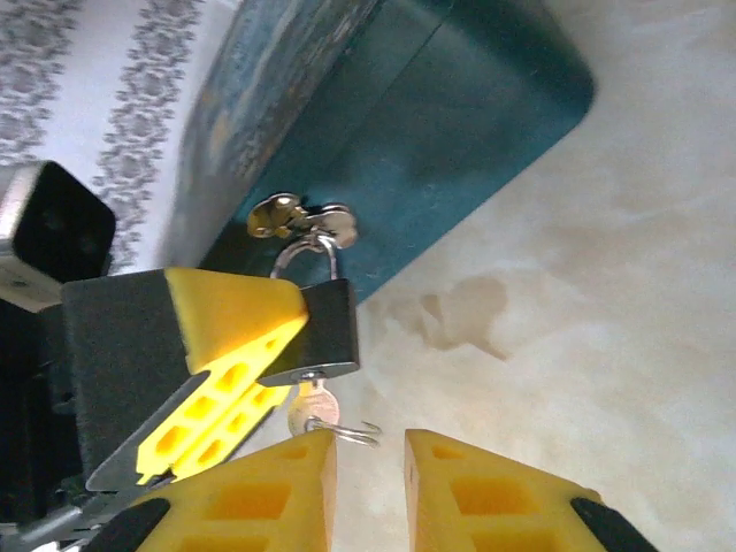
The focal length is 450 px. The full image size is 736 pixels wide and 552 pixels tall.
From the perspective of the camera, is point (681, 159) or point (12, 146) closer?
point (681, 159)

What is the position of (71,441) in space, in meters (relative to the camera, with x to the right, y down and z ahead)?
(-0.082, 0.044, 0.123)

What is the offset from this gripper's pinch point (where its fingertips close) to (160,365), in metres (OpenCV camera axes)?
(-0.055, -0.013, 0.024)

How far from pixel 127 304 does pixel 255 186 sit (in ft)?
0.163

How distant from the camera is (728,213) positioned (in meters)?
0.100

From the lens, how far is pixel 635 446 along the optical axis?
0.344 ft

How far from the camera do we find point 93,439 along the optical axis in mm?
110

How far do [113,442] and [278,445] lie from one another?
0.054m

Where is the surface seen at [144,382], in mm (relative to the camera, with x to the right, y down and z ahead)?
(-57, 26, 115)

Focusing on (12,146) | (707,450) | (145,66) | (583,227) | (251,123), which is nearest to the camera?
(707,450)

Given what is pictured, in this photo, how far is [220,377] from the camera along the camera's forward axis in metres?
0.126

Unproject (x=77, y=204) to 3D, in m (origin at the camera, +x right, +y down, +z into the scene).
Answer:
(-0.115, -0.030, 0.178)

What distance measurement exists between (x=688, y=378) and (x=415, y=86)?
0.094 metres

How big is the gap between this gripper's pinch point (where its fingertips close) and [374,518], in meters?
0.095

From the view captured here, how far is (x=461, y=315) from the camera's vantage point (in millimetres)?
158

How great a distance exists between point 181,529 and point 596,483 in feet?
0.320

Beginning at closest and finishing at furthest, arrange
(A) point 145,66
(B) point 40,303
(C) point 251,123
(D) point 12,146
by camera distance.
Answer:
(C) point 251,123 < (B) point 40,303 < (D) point 12,146 < (A) point 145,66

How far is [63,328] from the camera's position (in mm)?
133

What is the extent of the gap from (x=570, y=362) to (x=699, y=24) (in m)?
0.092

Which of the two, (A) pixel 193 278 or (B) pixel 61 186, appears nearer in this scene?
(A) pixel 193 278

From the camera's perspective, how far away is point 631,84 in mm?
125

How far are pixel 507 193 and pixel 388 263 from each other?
0.180 ft

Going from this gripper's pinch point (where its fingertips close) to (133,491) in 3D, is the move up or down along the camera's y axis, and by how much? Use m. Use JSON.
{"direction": "down", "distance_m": 0.021}

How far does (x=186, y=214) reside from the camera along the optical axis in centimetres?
20.6

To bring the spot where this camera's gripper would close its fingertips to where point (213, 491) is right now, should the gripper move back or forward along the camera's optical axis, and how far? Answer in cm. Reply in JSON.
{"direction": "back", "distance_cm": 2.6}

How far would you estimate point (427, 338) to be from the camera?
16.9cm
